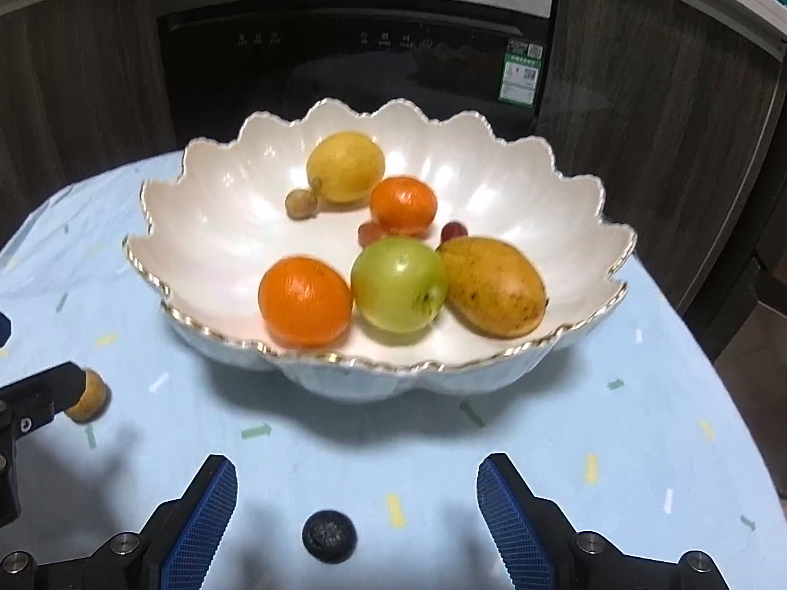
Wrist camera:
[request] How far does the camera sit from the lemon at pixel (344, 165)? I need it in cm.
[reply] The lemon at pixel (344, 165) sits 26.2 cm from the camera.
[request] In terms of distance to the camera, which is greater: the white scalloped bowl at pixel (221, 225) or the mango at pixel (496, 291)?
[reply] Seen from the camera, of the white scalloped bowl at pixel (221, 225) and the mango at pixel (496, 291) the further one is the white scalloped bowl.
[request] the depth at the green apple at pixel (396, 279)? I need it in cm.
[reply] The range from the camera to the green apple at pixel (396, 279) is 18.5 cm.
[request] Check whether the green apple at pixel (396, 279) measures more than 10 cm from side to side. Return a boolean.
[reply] false
